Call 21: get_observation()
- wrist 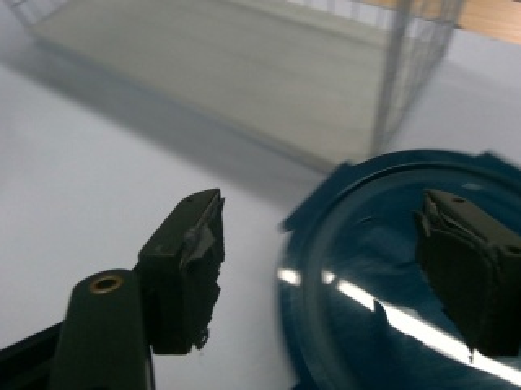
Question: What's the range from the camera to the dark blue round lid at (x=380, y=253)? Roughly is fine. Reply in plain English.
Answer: Depth: 16 cm.

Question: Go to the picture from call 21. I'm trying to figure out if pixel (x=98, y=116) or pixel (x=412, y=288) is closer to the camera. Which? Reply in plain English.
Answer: Pretty sure it's pixel (x=412, y=288).

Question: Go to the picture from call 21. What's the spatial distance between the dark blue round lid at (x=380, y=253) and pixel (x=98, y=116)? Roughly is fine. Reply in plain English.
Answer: About 28 cm.

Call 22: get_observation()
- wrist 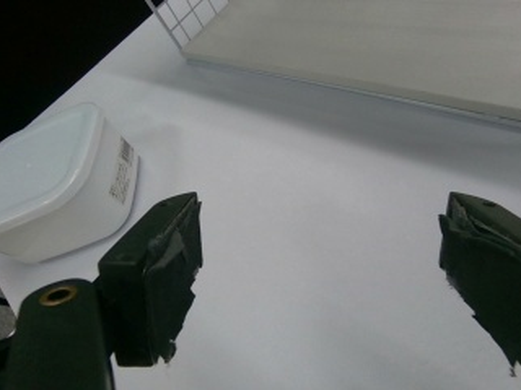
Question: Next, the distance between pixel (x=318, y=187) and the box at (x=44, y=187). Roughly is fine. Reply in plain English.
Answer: Looks like 20 cm.

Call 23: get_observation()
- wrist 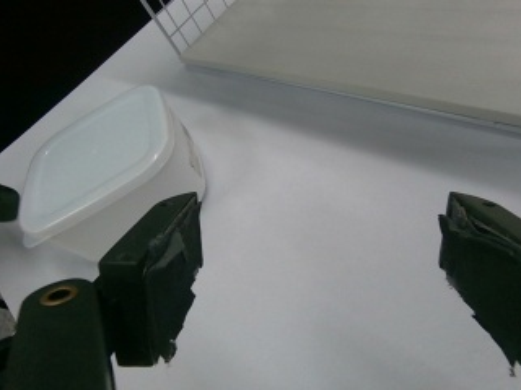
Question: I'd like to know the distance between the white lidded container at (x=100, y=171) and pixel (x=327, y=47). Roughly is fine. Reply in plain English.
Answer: ~21 cm

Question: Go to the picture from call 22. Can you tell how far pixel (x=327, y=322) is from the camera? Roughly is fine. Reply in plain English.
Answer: Depth: 19 cm.

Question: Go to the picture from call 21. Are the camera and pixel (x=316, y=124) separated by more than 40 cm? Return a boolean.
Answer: false

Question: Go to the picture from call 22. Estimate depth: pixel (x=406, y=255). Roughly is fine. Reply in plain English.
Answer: About 19 cm.

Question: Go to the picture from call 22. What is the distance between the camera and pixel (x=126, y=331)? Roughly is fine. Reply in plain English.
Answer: Roughly 7 cm.

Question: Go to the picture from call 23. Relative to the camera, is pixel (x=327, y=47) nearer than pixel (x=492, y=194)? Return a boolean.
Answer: false

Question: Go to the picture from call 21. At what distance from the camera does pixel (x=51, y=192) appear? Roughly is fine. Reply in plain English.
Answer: Approximately 30 cm.

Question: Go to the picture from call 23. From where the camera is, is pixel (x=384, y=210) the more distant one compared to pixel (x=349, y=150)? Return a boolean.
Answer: false

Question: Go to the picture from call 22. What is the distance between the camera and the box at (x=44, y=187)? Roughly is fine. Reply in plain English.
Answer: It's 27 cm away.

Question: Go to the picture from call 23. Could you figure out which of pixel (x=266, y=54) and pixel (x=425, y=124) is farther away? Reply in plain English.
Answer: Pixel (x=266, y=54) is the more distant one.

